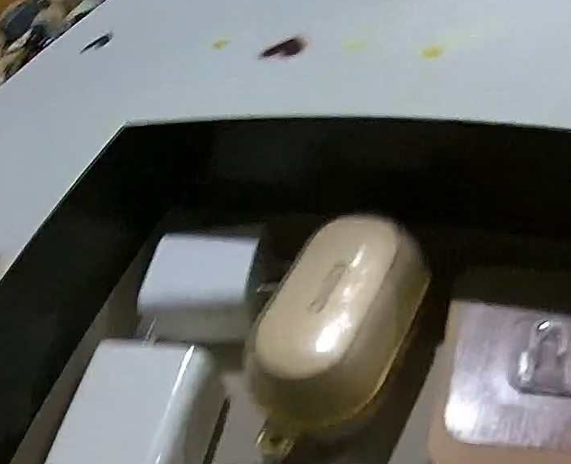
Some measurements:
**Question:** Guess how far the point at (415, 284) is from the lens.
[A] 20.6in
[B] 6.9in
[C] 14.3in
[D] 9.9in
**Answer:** B

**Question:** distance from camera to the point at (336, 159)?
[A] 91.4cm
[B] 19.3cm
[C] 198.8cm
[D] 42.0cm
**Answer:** B

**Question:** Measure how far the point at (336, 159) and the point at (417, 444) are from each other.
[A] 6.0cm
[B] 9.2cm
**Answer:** B

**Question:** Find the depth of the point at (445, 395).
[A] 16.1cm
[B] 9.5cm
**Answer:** A

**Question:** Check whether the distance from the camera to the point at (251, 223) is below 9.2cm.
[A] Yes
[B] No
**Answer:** B

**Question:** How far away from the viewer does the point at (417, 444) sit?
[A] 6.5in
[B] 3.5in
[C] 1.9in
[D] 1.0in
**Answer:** A

